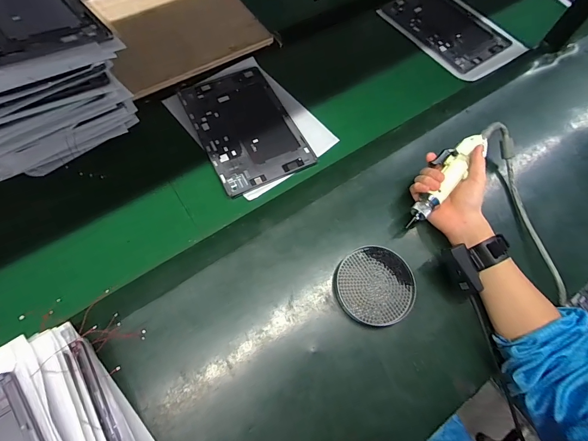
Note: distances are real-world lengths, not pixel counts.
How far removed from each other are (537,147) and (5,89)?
833mm

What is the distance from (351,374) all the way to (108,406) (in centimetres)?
29.6

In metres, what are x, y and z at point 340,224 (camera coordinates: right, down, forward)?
(0.075, 0.007, 0.519)

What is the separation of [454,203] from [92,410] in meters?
0.532

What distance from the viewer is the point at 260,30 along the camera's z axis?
0.655 metres

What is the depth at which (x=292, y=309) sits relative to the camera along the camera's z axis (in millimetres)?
457

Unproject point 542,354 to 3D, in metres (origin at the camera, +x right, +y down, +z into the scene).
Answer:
(0.304, 0.163, 0.392)

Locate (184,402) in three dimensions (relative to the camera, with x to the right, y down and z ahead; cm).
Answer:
(-13.6, 22.7, 40.0)

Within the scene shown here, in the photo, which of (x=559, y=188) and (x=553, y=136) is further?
(x=553, y=136)

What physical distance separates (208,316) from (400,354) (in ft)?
0.892

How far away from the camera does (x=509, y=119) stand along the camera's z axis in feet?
2.086

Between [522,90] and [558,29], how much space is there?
0.153 m

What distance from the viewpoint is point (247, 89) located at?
2.030 feet

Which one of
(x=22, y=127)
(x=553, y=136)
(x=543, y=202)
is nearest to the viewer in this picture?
(x=22, y=127)

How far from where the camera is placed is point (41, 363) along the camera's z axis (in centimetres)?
33.7

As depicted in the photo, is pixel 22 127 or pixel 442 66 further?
pixel 442 66

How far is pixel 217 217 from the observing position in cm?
50.8

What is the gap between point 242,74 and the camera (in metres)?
0.629

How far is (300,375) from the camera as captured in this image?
426 mm

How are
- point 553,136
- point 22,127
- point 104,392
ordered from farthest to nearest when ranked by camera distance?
1. point 553,136
2. point 22,127
3. point 104,392

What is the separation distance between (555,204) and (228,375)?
599 millimetres

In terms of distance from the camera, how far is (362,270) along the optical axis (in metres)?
0.480
